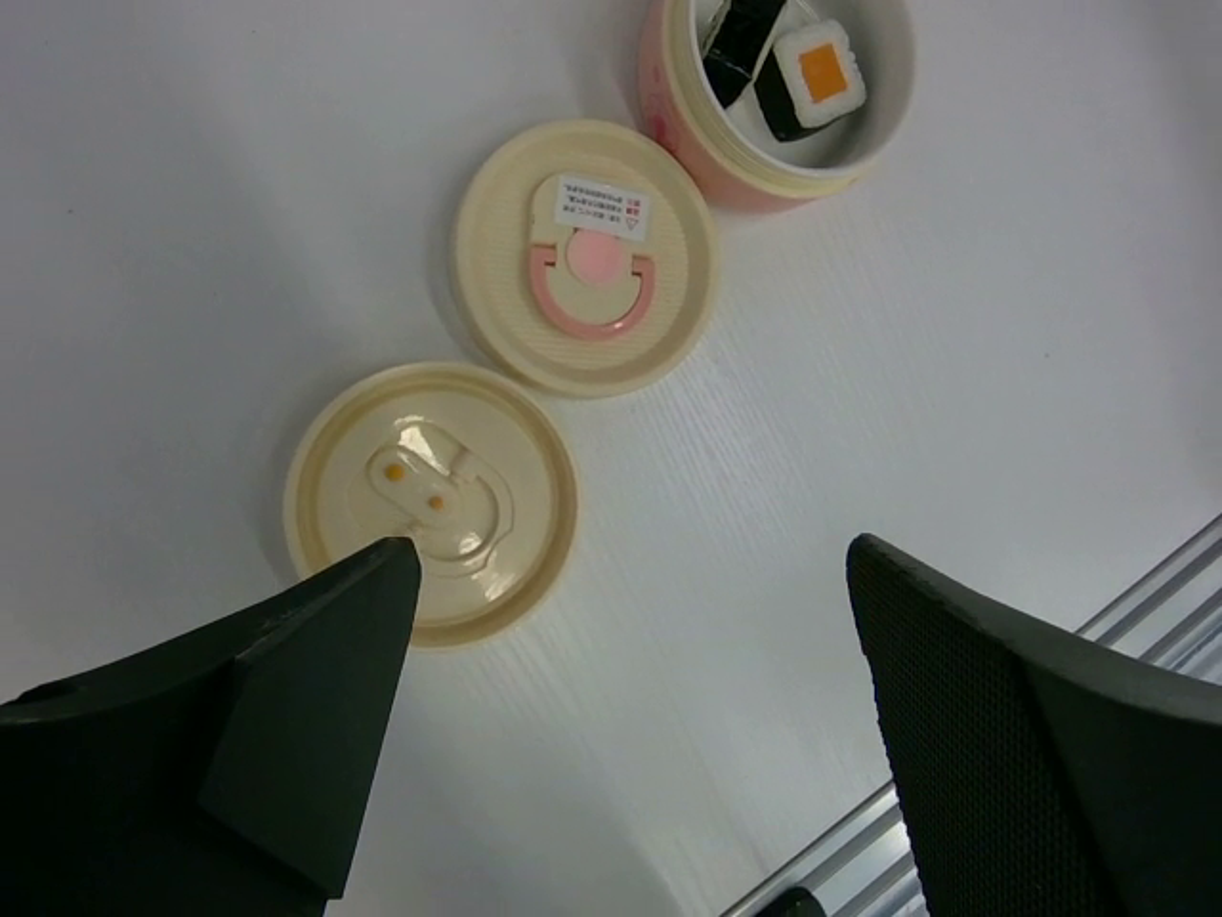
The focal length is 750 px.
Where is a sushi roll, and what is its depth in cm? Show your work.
Position in the image: (808, 86)
Endpoints: (759, 99), (856, 63)
Size in pixels = sqrt((856 - 759)**2 + (99 - 63)**2) = 103 px
Physical size ~ 4.5 cm
Distance from the camera = focal length * physical size / size in pixels = 750 * 4.5 / 103 = 32.8 cm
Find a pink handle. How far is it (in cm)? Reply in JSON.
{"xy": [545, 256], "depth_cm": 30.5}
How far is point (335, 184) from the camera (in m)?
0.293
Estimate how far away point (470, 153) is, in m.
0.309
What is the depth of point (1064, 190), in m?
0.414
